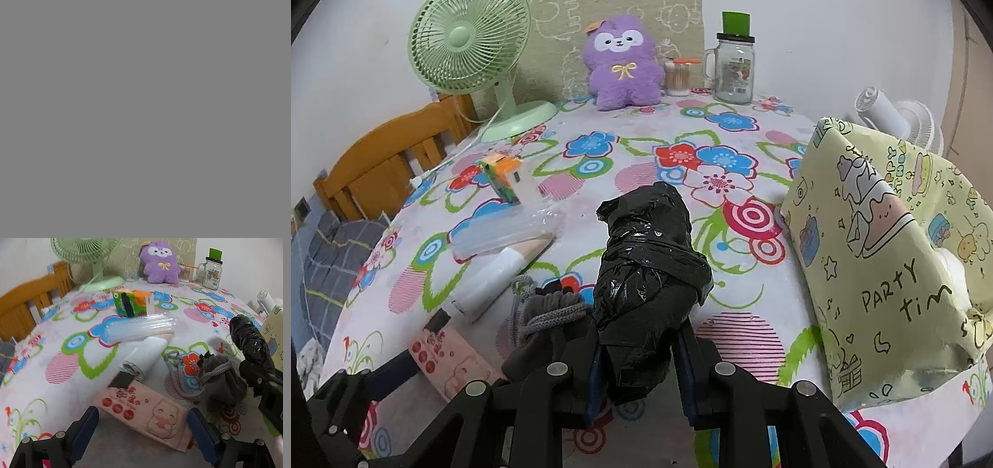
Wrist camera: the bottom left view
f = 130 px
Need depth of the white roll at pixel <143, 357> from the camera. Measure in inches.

5.9in

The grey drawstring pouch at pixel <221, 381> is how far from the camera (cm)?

10.5cm

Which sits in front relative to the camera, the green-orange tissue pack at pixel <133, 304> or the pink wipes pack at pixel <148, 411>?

the pink wipes pack

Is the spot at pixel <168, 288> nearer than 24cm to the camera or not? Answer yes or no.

no

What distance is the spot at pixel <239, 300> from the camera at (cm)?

41.4cm

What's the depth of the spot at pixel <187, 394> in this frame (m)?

0.130m

